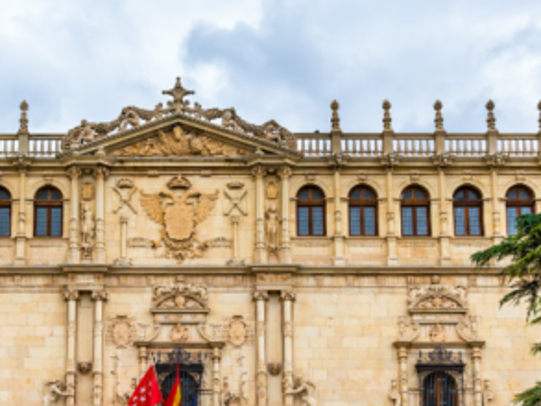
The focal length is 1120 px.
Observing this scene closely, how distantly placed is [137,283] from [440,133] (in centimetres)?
1015

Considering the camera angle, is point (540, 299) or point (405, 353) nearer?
point (540, 299)

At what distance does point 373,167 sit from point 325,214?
2036 mm

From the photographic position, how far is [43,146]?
33716 mm

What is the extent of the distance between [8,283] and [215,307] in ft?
20.1

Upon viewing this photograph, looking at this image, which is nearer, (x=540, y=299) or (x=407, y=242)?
(x=540, y=299)

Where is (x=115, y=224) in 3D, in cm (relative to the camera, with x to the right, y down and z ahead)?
(-462, 63, 3310)

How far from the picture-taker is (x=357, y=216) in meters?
34.1

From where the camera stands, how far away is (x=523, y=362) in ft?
108

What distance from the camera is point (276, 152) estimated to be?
33721mm

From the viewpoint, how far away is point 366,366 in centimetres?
3248

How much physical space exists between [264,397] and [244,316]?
2495 mm

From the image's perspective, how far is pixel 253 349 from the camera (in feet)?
106

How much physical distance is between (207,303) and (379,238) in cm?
551

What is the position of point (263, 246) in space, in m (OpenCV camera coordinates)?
(-0.23, 1.28, 32.89)

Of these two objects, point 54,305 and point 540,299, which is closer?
point 540,299

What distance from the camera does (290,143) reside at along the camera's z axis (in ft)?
112

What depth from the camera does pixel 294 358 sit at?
32304 mm

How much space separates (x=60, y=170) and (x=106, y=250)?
2863mm

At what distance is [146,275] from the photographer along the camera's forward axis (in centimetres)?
3267

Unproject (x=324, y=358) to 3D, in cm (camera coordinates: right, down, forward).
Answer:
(154, 453, 3245)
